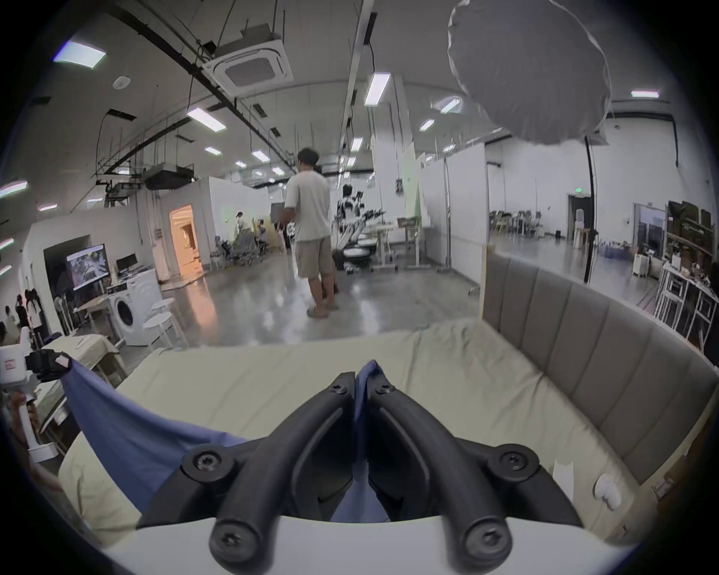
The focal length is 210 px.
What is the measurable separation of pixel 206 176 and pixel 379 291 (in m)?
6.391

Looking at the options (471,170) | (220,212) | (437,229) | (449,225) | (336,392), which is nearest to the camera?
(336,392)

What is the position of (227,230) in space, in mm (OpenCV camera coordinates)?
(-4175, -1819, 5797)

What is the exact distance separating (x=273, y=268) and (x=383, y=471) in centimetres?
514.7

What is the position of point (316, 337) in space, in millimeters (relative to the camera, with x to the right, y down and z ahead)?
(-386, 451, 1870)

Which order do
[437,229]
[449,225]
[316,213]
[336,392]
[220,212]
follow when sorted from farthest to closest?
[220,212], [437,229], [449,225], [316,213], [336,392]

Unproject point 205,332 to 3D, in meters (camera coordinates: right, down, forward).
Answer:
(-1.853, 0.538, 2.108)

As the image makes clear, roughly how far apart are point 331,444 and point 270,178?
793.6cm

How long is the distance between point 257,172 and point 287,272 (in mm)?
4562

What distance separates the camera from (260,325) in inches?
85.53

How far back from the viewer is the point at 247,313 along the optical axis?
2.528 m

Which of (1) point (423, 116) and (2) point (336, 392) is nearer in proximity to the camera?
(2) point (336, 392)

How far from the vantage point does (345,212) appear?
3.685 metres

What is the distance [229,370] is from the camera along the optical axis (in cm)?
78.1

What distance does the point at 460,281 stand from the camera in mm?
2829

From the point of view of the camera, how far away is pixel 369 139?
554.1cm

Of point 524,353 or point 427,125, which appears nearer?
point 524,353

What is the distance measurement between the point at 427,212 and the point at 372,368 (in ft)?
12.885

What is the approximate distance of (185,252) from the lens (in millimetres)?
5495

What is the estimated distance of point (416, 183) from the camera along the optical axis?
327.9 cm

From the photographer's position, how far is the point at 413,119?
15.756ft

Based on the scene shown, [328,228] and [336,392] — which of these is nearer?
[336,392]

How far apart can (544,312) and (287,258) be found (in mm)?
5782
